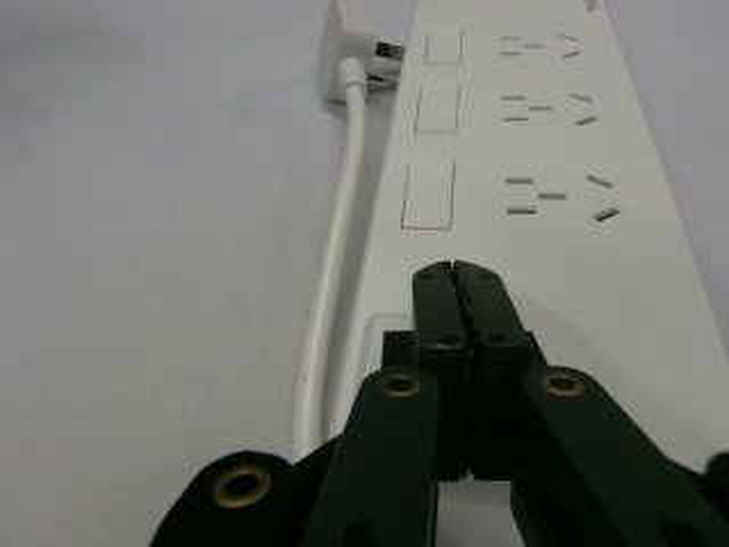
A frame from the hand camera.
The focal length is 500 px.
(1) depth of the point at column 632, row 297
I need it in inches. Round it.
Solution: 4 inches or so.
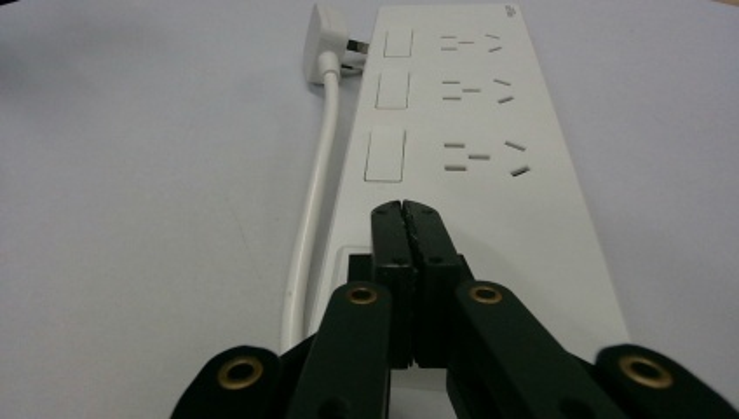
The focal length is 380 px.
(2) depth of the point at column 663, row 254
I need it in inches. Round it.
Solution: 5 inches or so.
